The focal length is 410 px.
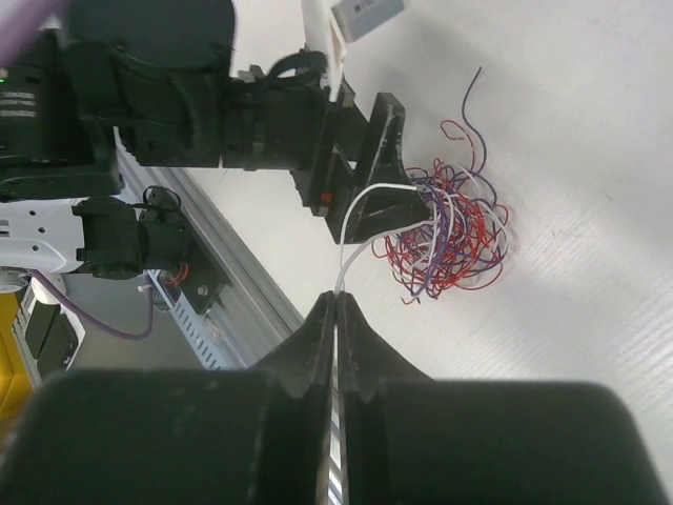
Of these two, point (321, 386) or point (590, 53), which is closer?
point (321, 386)

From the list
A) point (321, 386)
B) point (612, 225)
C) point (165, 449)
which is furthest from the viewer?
point (612, 225)

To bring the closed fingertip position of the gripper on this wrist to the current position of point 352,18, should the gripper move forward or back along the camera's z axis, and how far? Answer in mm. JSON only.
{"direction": "forward", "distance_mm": 78}

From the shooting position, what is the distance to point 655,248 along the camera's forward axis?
0.928 ft

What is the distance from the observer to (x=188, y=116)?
0.21 m

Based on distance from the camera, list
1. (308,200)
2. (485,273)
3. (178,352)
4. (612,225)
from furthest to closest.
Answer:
(178,352) > (485,273) > (612,225) > (308,200)

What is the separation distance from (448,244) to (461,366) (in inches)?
4.24

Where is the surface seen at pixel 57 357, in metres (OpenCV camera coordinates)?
(-0.528, 0.191, 0.756)

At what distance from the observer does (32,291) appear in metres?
0.83

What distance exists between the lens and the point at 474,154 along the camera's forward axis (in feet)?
1.15

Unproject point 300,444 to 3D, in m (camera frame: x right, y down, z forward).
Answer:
(-0.005, 0.023, 0.049)

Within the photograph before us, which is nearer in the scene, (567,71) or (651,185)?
(651,185)

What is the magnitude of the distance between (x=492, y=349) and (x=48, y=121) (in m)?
0.34

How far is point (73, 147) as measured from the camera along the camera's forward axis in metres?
0.20

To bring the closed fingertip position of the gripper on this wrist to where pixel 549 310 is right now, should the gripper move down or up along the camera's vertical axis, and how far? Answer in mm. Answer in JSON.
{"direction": "down", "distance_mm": 26}

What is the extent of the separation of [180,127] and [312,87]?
8.2cm

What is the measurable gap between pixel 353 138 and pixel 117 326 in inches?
22.71

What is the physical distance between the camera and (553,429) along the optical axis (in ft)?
0.10

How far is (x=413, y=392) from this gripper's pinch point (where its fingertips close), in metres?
0.12

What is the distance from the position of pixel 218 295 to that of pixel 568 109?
1.394 ft

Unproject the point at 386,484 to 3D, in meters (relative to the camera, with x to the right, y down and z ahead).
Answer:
(0.004, 0.017, 0.031)

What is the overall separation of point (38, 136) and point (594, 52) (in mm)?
366

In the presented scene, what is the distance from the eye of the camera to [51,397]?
0.03 metres

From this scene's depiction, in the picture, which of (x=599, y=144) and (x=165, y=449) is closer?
(x=165, y=449)

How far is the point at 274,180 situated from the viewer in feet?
1.56

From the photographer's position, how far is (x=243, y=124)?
233 mm

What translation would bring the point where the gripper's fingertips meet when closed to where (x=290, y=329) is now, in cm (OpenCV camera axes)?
(-5.3, 6.6, 31.1)
